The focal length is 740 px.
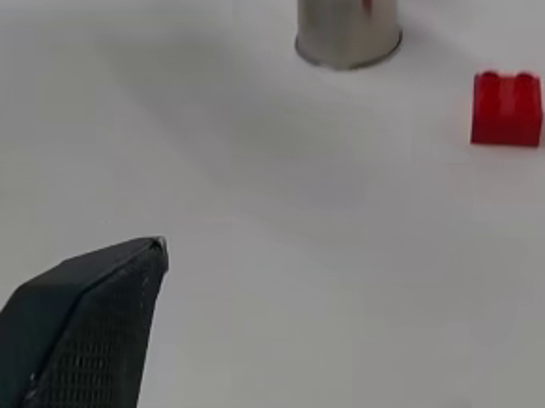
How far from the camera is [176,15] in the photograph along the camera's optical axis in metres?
0.429

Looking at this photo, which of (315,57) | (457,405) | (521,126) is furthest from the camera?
(315,57)

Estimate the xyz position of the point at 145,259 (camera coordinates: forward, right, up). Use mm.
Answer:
(96, -16, -7)

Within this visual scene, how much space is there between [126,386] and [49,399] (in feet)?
0.068

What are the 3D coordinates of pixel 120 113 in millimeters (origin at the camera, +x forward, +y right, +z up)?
(366, -73, 44)

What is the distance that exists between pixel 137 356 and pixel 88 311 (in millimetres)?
18

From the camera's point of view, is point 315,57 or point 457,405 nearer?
point 457,405

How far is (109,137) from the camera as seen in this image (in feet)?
1.157

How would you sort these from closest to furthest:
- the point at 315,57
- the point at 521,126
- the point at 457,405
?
the point at 457,405
the point at 521,126
the point at 315,57

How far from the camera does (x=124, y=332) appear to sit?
0.288ft

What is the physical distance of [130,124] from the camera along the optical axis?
35.9 cm

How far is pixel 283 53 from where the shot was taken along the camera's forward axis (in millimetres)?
392

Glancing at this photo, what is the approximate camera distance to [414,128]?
33.7 cm

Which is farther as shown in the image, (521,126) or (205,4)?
(205,4)

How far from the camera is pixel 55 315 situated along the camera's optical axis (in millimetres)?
75

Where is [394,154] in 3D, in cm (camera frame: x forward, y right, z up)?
(32.5, 5.4, 2.2)

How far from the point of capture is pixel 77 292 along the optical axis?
7.8 centimetres

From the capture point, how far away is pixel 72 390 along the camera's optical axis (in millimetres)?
72

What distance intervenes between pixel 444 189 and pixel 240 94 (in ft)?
0.388

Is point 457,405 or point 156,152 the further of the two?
point 156,152

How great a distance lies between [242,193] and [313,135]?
48mm

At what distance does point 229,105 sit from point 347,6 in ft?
0.252
